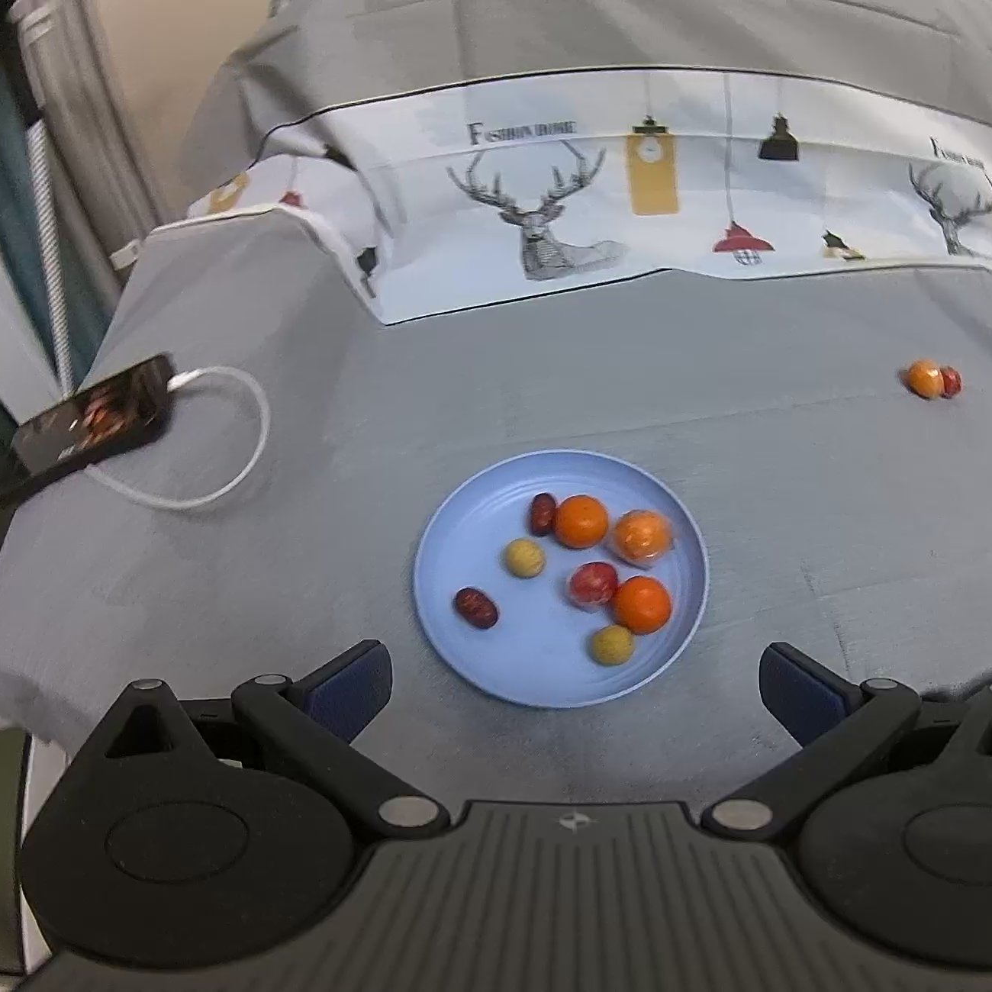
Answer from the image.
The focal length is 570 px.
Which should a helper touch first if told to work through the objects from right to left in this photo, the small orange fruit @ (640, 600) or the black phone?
The small orange fruit.
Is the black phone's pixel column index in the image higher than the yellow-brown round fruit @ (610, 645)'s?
No.
